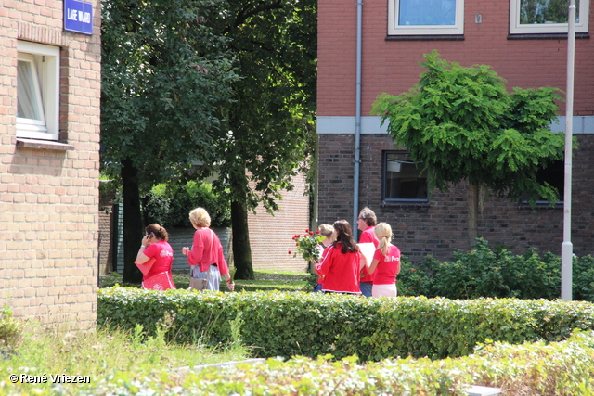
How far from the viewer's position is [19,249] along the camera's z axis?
13.0 m

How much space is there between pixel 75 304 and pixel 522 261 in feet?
35.5

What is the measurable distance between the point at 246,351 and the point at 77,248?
2231 mm

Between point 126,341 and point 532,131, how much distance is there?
12.2m

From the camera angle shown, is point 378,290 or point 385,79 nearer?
point 378,290

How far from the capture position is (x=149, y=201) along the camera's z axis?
5269 centimetres

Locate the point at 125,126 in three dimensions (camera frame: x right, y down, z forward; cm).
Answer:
(-357, -149, 3052)

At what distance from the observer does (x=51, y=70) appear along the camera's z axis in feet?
45.6

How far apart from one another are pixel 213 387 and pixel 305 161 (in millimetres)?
45500

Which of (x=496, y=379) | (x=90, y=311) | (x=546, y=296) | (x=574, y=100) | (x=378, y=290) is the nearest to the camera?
(x=496, y=379)

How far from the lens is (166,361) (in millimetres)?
11039

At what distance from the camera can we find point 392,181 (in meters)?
30.8

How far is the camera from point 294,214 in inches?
2566

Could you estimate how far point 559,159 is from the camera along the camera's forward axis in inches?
945

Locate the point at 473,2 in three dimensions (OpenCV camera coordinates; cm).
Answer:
(359, -398, 2977)

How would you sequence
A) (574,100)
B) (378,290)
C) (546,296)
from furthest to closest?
(574,100), (546,296), (378,290)

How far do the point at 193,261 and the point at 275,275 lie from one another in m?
32.9

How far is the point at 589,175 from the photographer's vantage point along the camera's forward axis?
29.2 m

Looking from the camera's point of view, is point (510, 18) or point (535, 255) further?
point (510, 18)

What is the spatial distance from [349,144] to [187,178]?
439 inches

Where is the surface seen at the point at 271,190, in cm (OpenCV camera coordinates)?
(-76, -22, 4372)

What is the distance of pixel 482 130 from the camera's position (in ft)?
78.1
